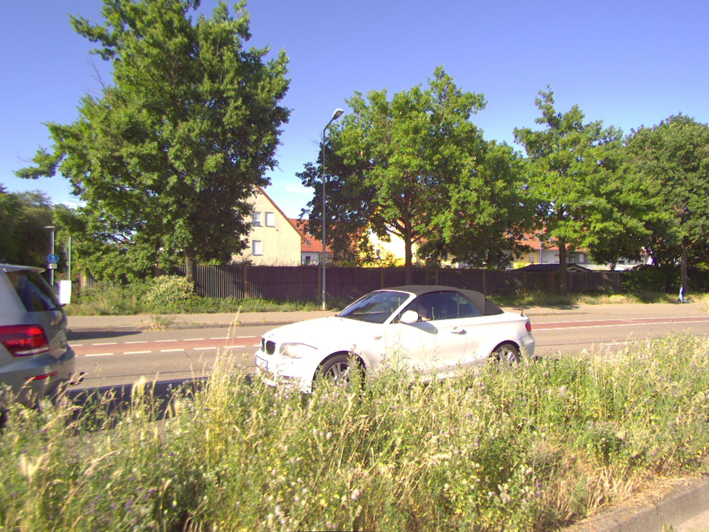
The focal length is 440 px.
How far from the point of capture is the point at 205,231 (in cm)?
1864

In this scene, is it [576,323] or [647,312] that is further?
[647,312]

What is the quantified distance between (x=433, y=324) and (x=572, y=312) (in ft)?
62.8

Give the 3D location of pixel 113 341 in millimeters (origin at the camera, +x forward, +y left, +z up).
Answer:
(10628, 6035, -1804)

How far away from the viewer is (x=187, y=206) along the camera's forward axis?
15.7 metres

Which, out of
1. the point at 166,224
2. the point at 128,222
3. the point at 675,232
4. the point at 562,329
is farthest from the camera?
the point at 675,232

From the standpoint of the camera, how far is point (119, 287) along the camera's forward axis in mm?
19331

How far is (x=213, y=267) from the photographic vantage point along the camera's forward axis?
2051 centimetres

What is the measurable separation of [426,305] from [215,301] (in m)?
14.3

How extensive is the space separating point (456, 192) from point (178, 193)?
1136 cm

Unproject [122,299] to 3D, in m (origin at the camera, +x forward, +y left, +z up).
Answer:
(17.80, 9.71, -1.33)

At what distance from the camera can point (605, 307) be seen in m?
25.4

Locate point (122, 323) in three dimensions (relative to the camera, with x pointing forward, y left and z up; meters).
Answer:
(13.67, 7.45, -1.79)

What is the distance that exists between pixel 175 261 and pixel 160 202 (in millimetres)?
4989

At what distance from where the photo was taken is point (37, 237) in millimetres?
44694

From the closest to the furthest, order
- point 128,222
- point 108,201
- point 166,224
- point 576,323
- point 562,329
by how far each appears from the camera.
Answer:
point 562,329 < point 576,323 < point 166,224 < point 108,201 < point 128,222

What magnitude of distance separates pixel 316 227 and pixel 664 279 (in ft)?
108

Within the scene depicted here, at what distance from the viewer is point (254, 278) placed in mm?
21492

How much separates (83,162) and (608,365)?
16816 millimetres

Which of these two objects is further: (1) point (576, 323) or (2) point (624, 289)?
(2) point (624, 289)

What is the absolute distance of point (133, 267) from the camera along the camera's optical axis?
61.6 feet

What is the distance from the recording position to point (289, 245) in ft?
144

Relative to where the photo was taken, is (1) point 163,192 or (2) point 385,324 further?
(1) point 163,192
